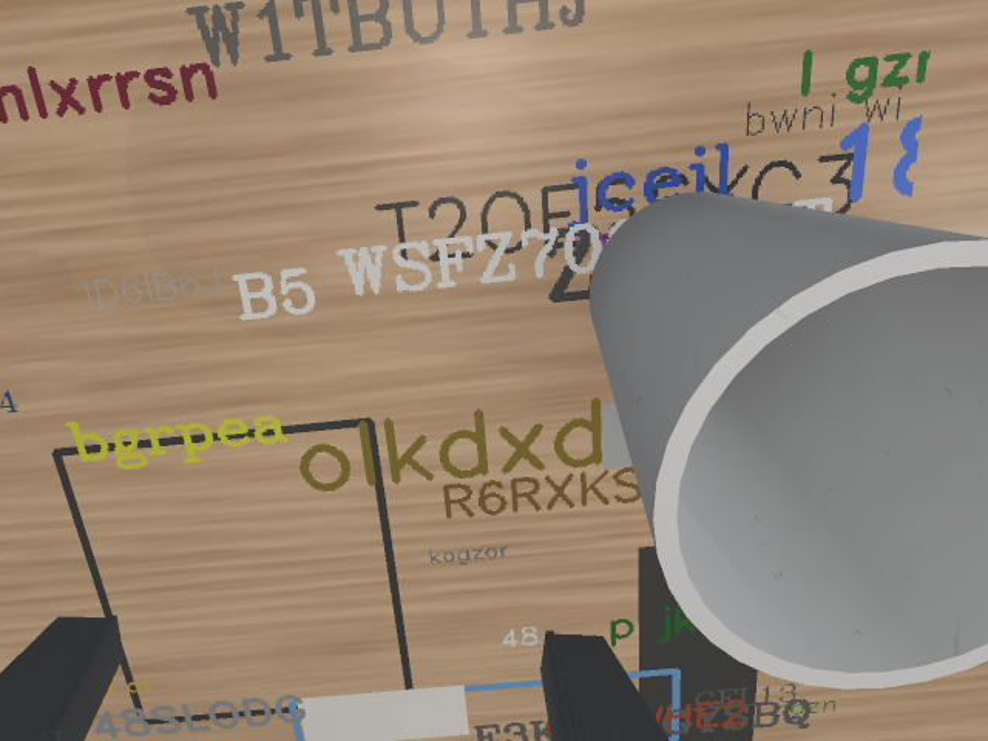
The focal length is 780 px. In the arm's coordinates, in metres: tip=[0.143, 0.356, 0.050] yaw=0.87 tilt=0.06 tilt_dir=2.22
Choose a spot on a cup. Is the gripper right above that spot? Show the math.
Cup: pixel (846, 433)
Where the gripper would land: (372, 365)
Offset right in the picture: about 0.092 m
Offset up in the picture: about 0.007 m (as if seen from straight overhead; perspective puts the point's pixel below the landing spot)
Picture right, in the arm's axes = (cos(yaw), sin(yaw)) = (cos(0.87), sin(0.87)) = (0.645, 0.764)
Picture up, in the arm's axes = (-sin(yaw), cos(yaw)) = (-0.764, 0.645)
Move = offset right * picture right + offset up * picture up = 0.092 * (0.645, 0.764) + 0.007 * (-0.764, 0.645) = (0.054, 0.075) m
Goal = tip + move = (0.143, 0.356) + (0.054, 0.075) = (0.197, 0.431) m
Distance to move = sqrt(0.054^2 + 0.075^2) = 0.092 m
Lined up (within 0.02 m)? 0.092 >= 0.02, so no
